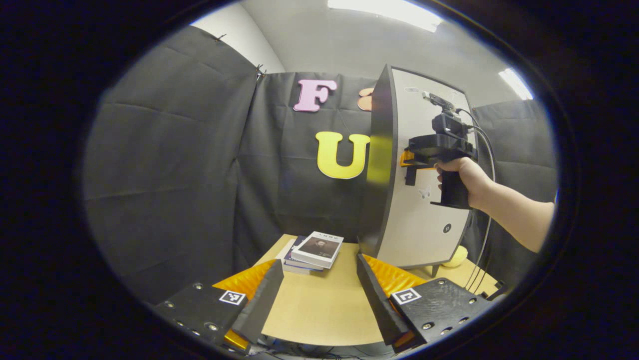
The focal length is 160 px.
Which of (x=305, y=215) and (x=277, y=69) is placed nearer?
(x=305, y=215)

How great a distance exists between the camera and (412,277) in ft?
0.283

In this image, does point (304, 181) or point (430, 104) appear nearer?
point (430, 104)

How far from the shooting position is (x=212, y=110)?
2.296 ft

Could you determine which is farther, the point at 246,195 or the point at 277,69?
the point at 277,69

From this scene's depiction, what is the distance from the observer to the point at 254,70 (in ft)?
3.096

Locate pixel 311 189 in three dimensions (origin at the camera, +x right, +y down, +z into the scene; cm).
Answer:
(-4.0, 4.6, 98.7)

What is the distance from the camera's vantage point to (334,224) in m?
0.991

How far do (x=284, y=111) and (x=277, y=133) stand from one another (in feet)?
0.624

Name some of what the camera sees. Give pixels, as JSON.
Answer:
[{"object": "light wooden counter", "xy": [319, 305]}]

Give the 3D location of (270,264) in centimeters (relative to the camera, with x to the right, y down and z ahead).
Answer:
(-4.5, 8.8, 12.9)

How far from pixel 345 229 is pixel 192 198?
93.2 cm

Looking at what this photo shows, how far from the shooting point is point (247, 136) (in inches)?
38.42

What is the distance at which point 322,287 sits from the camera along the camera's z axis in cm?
52.6

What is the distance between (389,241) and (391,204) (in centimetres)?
14.9

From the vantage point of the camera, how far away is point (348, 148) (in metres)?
0.981

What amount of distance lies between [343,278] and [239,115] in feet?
4.082

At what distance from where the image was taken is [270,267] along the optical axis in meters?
0.123
